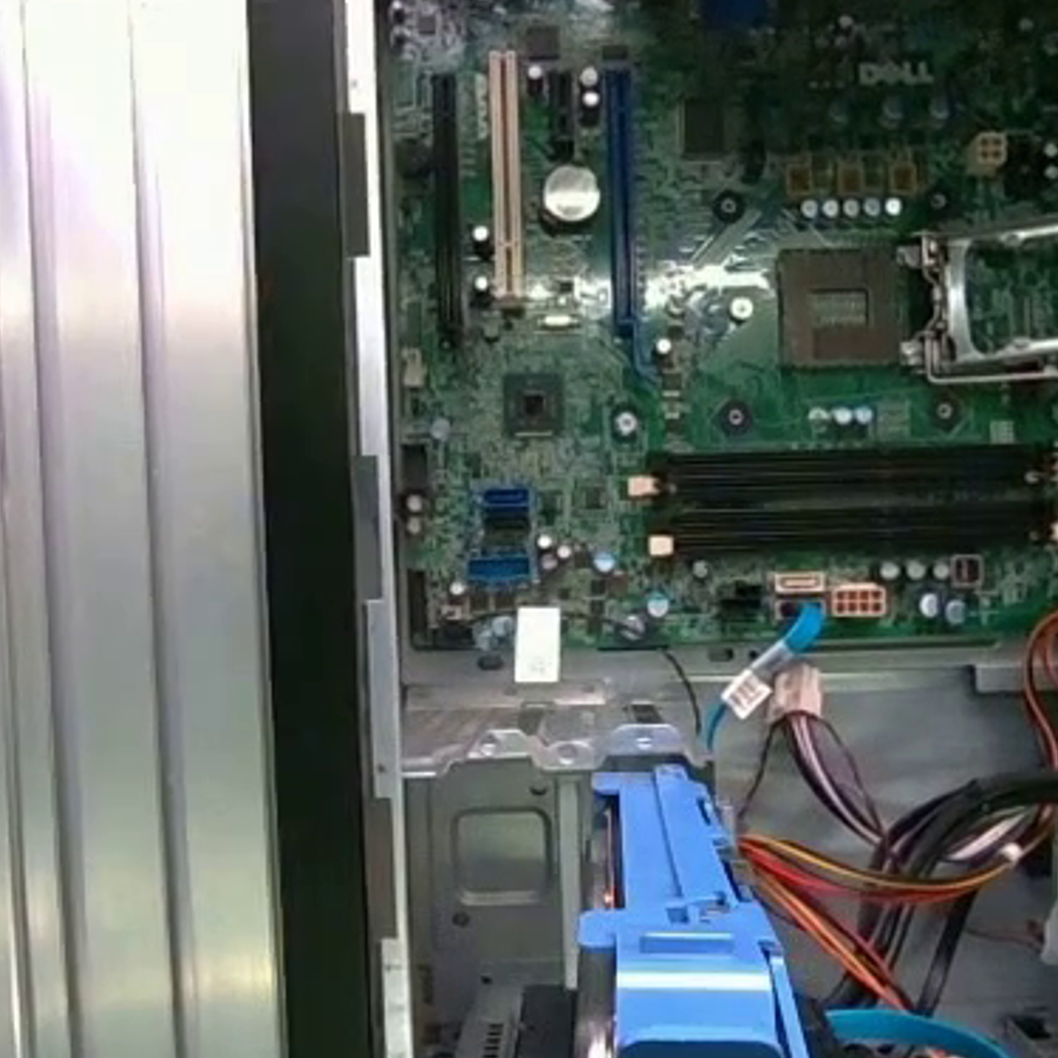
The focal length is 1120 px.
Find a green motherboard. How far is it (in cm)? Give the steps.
Position in the image: (671, 428)
Edges: (735, 29), (735, 637)
Size in the image = 637 - 29 = 608 px
Real size ≈ 21.6 cm
Depth = focal length · real size / size in the image = 1120 · 21.6 / 608 = 39.8 cm
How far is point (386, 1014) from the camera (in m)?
0.251
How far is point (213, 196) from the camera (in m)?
0.414
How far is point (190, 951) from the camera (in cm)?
42.1
